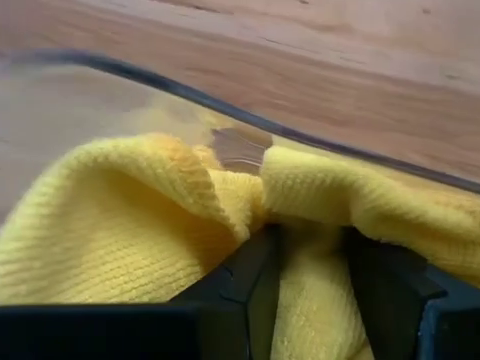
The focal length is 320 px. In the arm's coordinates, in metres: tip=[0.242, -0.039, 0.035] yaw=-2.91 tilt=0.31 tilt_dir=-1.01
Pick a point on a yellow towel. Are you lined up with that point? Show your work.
Yellow towel: at (306, 216)
Going straight down, the gripper lands at: (318, 230)
Offset right in the image ≈ -0.004 m
Offset up in the image ≈ 0.005 m
Image right, in the arm's axes = (cos(yaw), sin(yaw)) = (cos(-2.91), sin(-2.91)) = (-0.973, -0.230)
Image up, in the arm's axes = (-sin(yaw), cos(yaw)) = (0.230, -0.973)
Move = offset right × image right + offset up × image up = -0.004 × (-0.973, -0.230) + 0.005 × (0.230, -0.973) = (0.005, -0.004) m
New position = tip + move = (0.242, -0.039) + (0.005, -0.004) = (0.247, -0.043) m
Length of the move = √(0.005² + (-0.004)²) = 0.006 m
Lined up (within 0.02 m)? 0.006 < 0.02, so yes
